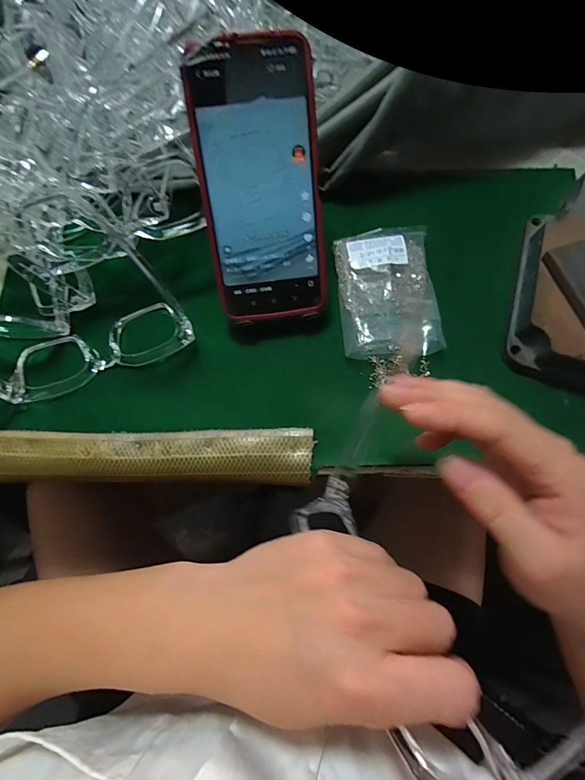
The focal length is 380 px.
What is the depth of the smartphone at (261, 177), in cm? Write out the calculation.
Edge pixels: (243, 34), (273, 319)
Real size across the view ~ 19.8 cm
Apparent size = sqrt((273 - 243)**2 + (319 - 34)**2) = 287 px
Distance = focal length * real size / apparent size = 380 * 19.8 / 287 = 26.2 cm
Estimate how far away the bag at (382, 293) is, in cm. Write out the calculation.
Edge pixels: (375, 229), (390, 357)
Real size across the view ~ 10.5 cm
Apparent size = sqrt((390 - 375)**2 + (357 - 229)**2) = 129 px
Distance = focal length * real size / apparent size = 380 * 10.5 / 129 = 30.9 cm
